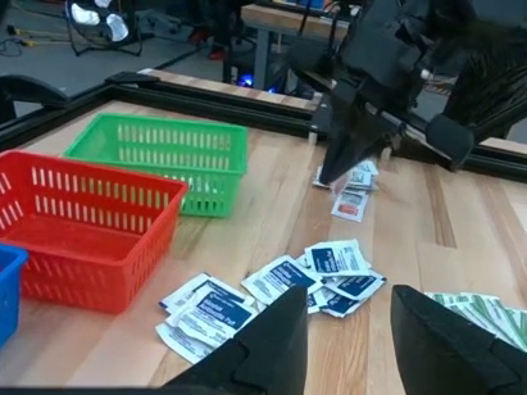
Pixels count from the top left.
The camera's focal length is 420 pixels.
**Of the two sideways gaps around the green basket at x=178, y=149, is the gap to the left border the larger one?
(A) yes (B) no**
B

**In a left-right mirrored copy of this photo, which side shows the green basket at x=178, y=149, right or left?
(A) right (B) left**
A

